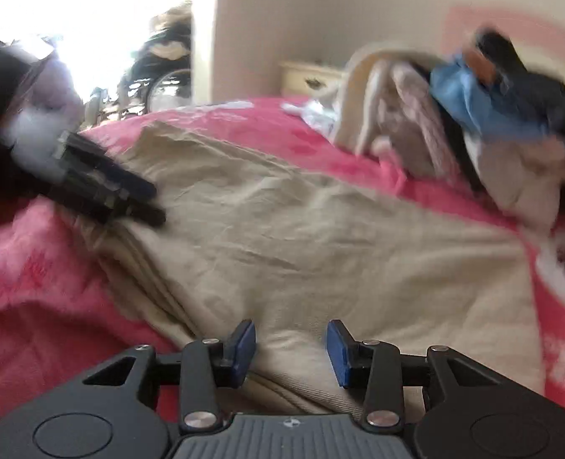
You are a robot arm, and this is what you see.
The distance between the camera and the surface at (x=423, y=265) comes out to 21.0 centimeters.
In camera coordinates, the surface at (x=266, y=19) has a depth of 147.7 centimeters.
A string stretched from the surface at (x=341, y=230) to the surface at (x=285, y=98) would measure 64.7 centimeters.
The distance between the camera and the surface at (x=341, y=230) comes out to 23.9 centimeters.
